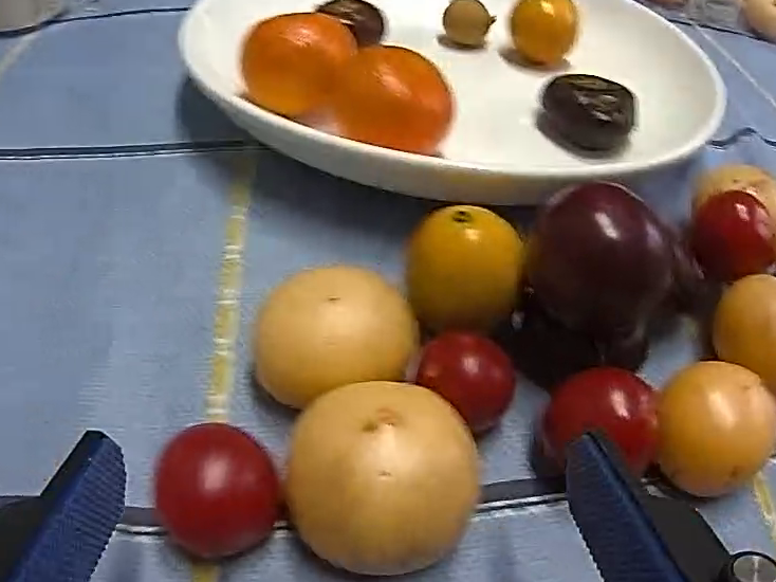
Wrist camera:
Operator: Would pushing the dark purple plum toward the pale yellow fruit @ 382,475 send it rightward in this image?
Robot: no
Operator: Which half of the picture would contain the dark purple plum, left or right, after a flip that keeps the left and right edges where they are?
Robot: right
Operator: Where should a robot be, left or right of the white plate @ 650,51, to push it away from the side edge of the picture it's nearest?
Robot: right
